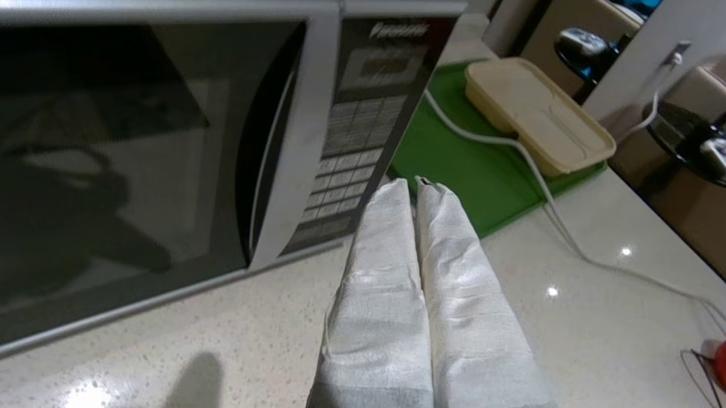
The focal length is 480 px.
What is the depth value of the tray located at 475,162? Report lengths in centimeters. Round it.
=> about 72 centimetres
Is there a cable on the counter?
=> Yes, a white cable runs across the counter.
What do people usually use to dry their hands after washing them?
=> A towel
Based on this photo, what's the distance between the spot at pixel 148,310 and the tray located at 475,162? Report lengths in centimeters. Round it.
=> about 49 centimetres
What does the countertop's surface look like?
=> The countertop is pale with small darker speckles.
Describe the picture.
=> Two whitish, wrapped gripper fingers reach over a speckled counter beside a Panasonic microwave, with a beige container on a green tray and a white cable nearby.
